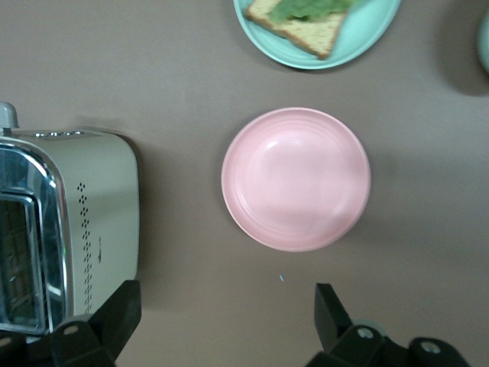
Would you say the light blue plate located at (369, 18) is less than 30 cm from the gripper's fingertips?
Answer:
No
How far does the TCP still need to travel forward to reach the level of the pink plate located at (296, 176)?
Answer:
27 cm more.
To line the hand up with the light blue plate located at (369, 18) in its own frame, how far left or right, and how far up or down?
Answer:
Move the gripper 16 cm to the right and 25 cm up.
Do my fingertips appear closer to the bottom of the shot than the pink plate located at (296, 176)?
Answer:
Yes.
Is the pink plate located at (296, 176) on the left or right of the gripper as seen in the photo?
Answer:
Right.
